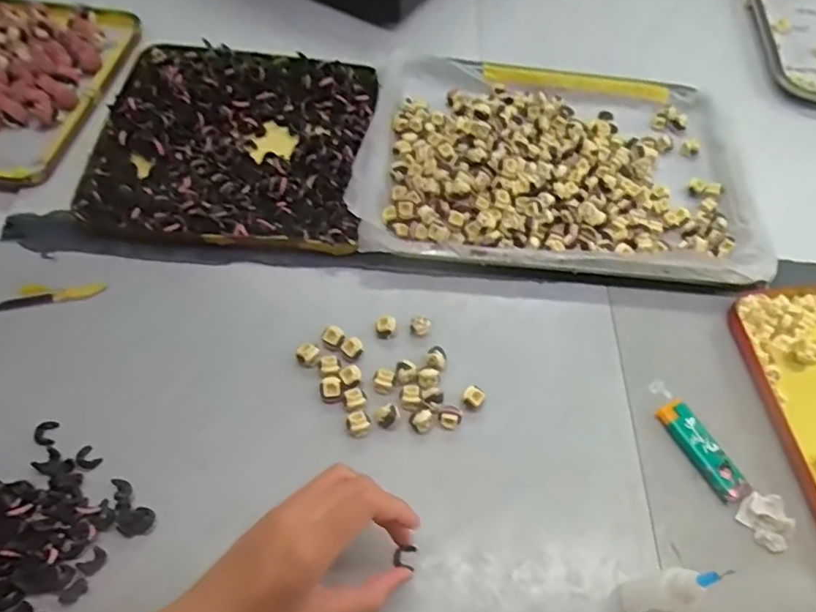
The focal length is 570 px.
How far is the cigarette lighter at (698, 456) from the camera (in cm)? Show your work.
Opposite edges: (666, 403), (741, 500)
Real size ≈ 8.9 cm
Size in the image = √((741 − 666)² + (500 − 403)²) = 123 px
Distance from the camera = focal length × real size / size in the image = 570 × 8.9 / 123 = 41.2 cm
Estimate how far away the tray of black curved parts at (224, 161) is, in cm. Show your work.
Opposite edges: (74, 193), (359, 223)
Real size ≈ 25.4 cm
Size in the image = √((359 − 74)² + (223 − 193)²) = 287 px
Distance from the camera = focal length × real size / size in the image = 570 × 25.4 / 287 = 50.4 cm
